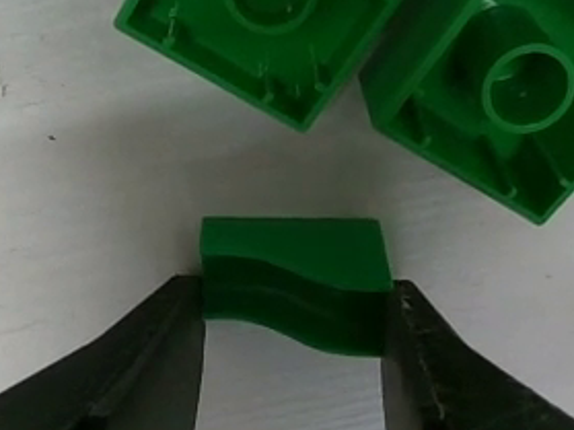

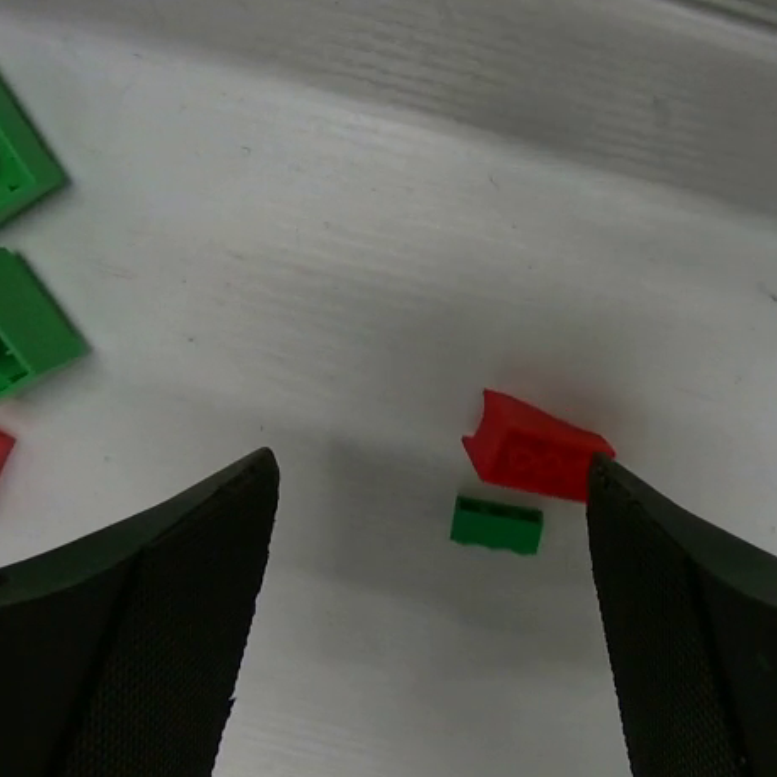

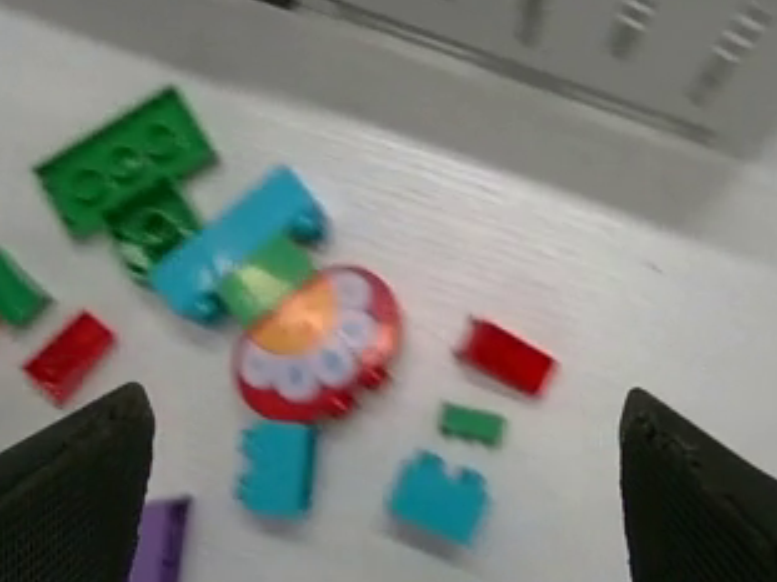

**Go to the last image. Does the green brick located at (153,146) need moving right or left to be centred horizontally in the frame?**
right

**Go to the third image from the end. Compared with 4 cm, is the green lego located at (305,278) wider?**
no

